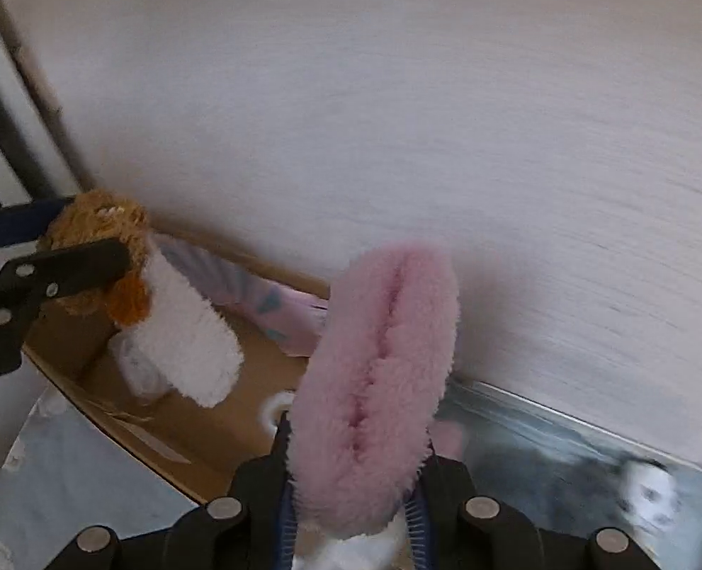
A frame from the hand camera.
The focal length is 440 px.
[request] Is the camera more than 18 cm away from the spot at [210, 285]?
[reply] yes
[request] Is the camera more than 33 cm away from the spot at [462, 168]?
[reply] no
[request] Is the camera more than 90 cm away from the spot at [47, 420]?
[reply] no
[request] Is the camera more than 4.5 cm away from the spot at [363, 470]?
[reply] yes
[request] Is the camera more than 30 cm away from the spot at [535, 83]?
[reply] no
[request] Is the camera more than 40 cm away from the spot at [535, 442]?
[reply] no
